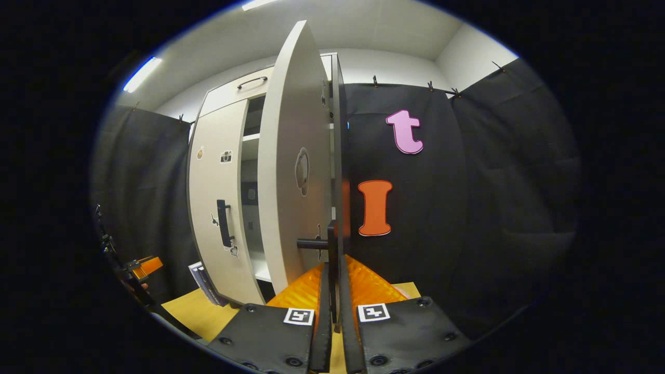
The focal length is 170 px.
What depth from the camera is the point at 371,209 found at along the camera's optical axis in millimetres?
792

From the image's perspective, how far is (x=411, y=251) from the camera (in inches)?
30.50

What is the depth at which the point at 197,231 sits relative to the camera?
433 millimetres

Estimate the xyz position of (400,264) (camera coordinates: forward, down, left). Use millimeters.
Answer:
(789, 461, -373)

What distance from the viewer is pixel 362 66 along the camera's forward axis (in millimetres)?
792

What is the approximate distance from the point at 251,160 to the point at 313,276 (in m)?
0.72

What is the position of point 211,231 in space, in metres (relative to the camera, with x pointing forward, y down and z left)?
(0.420, 0.150, 0.400)

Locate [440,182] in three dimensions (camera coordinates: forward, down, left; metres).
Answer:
(0.728, -0.052, -0.547)

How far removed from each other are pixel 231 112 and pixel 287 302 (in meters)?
0.55

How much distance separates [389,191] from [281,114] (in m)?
0.74

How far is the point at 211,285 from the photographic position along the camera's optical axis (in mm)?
459

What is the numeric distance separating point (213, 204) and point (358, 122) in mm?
748

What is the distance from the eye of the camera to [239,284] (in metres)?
0.43

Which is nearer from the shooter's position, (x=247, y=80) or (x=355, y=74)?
(x=247, y=80)

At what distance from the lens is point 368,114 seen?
759 mm

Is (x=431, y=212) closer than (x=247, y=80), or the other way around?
(x=247, y=80)

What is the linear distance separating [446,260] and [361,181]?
2.344 feet

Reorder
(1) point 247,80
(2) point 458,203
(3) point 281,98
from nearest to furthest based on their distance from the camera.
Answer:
(3) point 281,98 → (1) point 247,80 → (2) point 458,203

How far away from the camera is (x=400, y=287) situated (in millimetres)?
746

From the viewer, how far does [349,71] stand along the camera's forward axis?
0.81 metres

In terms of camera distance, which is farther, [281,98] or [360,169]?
[360,169]

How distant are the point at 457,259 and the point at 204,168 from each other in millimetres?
1279

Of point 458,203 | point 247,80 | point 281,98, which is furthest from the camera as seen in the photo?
point 458,203
